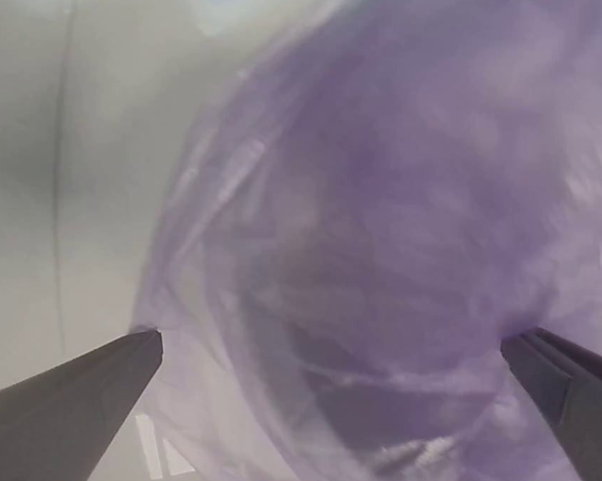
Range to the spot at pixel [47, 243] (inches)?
Roughly 10.5 in from the viewpoint.

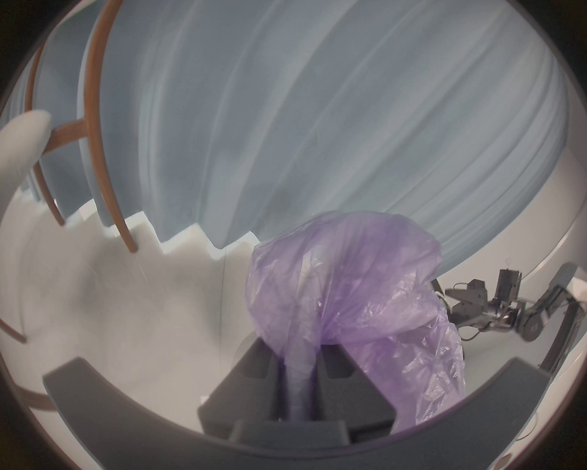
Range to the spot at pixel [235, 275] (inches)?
Roughly 20.2 in from the viewpoint.

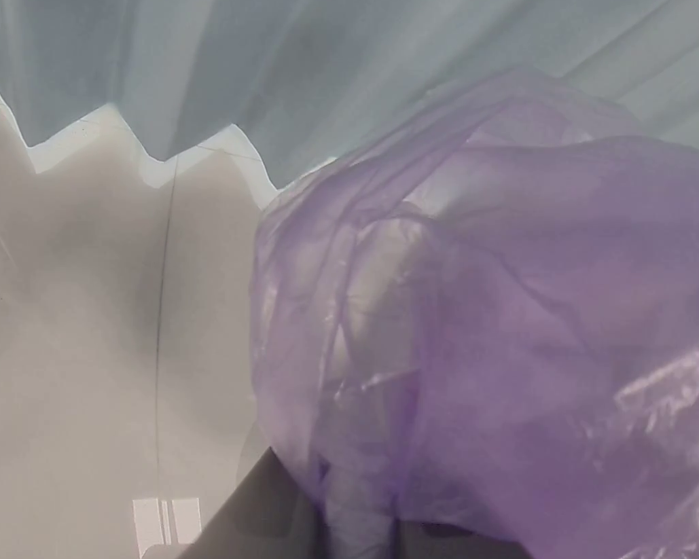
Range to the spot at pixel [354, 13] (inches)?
Roughly 12.6 in from the viewpoint.

